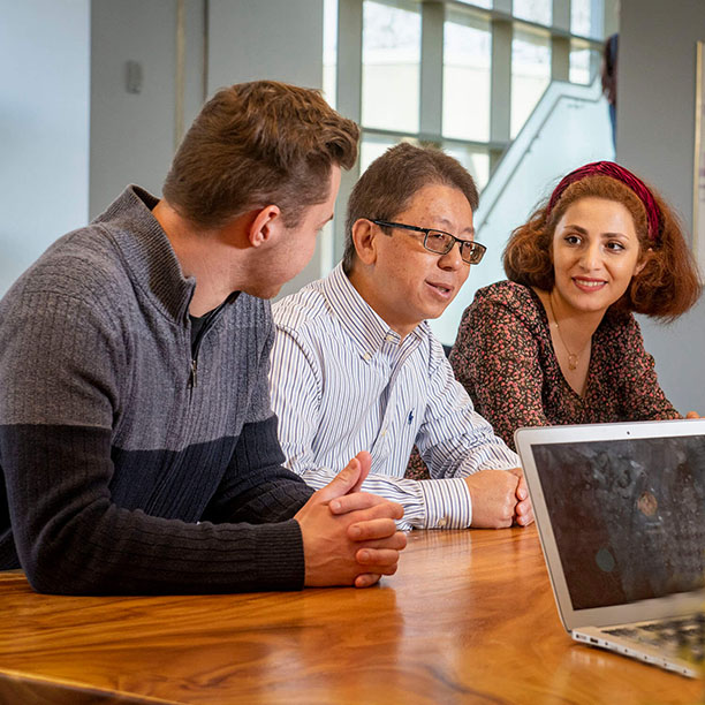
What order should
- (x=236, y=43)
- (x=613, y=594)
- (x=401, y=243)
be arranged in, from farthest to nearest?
1. (x=236, y=43)
2. (x=401, y=243)
3. (x=613, y=594)

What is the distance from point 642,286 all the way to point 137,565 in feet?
6.14

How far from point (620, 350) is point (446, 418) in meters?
0.65

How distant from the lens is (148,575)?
1.04 metres

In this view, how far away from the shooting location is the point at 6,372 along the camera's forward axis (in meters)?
1.06

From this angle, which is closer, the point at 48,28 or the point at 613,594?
the point at 613,594

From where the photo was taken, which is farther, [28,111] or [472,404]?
[28,111]

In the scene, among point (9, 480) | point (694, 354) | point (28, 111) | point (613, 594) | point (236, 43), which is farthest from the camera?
point (694, 354)

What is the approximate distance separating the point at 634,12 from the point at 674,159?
761 millimetres

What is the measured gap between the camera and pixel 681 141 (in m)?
4.82

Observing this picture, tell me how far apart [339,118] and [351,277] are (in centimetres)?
84

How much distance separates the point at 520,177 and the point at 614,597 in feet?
13.7

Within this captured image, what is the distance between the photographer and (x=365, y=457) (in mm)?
1199

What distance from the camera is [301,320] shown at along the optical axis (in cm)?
193

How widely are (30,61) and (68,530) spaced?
2571mm

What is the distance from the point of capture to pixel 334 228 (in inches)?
174

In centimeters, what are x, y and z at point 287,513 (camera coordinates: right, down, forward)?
(-9, 23, 139)

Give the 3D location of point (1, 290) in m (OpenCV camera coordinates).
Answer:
(-1.14, -0.20, 3.17)

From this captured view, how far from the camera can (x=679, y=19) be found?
483 centimetres

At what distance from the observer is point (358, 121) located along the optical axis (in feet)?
14.4

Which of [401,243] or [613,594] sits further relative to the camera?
[401,243]

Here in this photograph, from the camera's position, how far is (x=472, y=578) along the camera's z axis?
1150mm

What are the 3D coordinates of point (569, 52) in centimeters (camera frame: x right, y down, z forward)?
(112, -154, 501)
